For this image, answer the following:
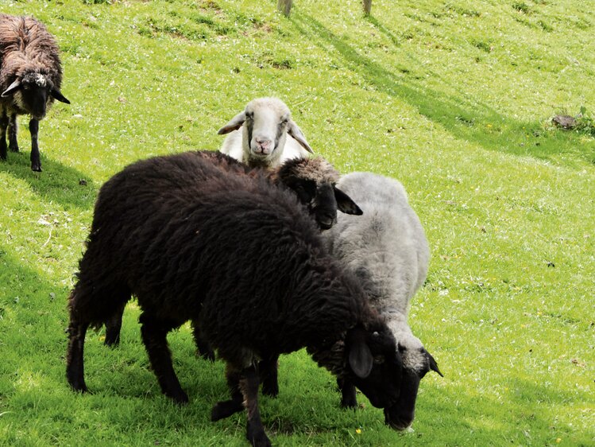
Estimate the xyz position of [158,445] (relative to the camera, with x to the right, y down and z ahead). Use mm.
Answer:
(-1076, 1718, 10180)

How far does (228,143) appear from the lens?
62.9 feet

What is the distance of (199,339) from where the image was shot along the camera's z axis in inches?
496

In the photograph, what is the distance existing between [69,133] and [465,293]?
8.29 metres

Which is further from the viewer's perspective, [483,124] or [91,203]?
[483,124]

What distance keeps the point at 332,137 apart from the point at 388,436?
19.6 metres

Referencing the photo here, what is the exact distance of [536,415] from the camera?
47.9 feet

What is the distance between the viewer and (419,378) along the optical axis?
11.0 m

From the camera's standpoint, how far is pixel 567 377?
55.7 ft

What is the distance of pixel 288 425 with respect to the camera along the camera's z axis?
11789 millimetres

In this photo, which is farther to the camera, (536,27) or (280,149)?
(536,27)

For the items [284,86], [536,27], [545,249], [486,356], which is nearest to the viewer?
[486,356]

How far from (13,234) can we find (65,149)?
6.55m

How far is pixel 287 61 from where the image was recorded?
36969 millimetres

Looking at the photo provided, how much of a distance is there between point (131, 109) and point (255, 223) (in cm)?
1799

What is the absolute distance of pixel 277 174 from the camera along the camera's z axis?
44.3 feet

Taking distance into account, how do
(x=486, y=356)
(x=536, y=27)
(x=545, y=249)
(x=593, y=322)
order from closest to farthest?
(x=486, y=356)
(x=593, y=322)
(x=545, y=249)
(x=536, y=27)

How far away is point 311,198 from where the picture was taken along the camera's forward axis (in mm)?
13164

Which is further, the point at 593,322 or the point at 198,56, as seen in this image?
the point at 198,56

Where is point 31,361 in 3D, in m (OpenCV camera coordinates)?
(-2.39, 1.24, 11.80)

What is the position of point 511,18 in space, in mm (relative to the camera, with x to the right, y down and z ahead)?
(8963, -8548, 54969)

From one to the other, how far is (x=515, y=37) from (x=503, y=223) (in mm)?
25705

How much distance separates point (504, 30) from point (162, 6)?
1860 cm
